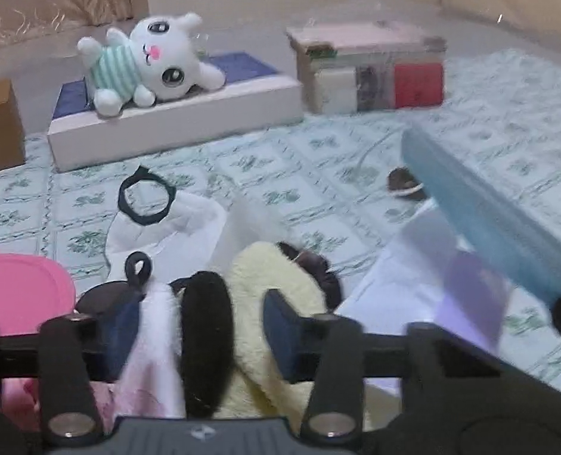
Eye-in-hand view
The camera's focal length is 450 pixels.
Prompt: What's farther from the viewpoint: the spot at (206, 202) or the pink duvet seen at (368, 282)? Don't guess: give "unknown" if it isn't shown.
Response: unknown

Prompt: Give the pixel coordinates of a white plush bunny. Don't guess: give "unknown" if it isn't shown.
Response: (155, 63)

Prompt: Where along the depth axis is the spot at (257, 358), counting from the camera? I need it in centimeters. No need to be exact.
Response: 19

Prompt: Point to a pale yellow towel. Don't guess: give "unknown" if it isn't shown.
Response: (249, 309)

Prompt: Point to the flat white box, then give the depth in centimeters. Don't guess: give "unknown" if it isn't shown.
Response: (179, 117), 57 centimeters

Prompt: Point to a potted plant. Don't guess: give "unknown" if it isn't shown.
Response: unknown

